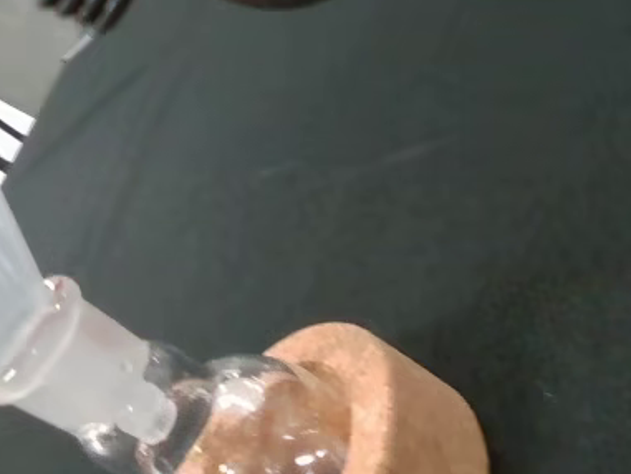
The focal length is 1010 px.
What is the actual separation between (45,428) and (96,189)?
0.599ft

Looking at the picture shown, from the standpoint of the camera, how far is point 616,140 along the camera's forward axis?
0.240 metres

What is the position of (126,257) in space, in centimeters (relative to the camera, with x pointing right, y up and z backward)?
(-8.5, -0.9, -46.4)

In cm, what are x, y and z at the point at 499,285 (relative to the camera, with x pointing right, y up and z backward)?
(4.4, -1.2, -24.2)

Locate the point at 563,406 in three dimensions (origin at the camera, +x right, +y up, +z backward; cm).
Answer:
(5.0, -3.5, -20.3)

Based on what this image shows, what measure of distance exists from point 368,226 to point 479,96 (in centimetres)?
5.1

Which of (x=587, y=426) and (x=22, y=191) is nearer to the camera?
(x=587, y=426)

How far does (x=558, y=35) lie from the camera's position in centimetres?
28.8

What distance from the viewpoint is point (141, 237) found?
0.465 metres

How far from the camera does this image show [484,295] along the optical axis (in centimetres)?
24.4

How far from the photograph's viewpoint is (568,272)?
0.226 meters

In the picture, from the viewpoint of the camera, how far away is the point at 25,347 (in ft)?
0.596

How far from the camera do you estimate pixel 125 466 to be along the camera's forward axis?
20.2cm

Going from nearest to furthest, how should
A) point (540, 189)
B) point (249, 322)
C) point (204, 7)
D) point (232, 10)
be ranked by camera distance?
point (540, 189), point (249, 322), point (232, 10), point (204, 7)

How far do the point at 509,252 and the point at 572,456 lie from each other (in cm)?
6.6

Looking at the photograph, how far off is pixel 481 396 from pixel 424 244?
0.064 meters

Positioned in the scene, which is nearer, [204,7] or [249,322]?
[249,322]

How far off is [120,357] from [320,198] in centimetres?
16.0

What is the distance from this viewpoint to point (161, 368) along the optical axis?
7.93 inches

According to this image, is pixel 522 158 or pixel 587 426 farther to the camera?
pixel 522 158

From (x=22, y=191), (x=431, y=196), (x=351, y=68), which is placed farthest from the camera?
(x=22, y=191)

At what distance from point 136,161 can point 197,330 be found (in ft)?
0.663

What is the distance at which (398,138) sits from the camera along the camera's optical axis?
327mm
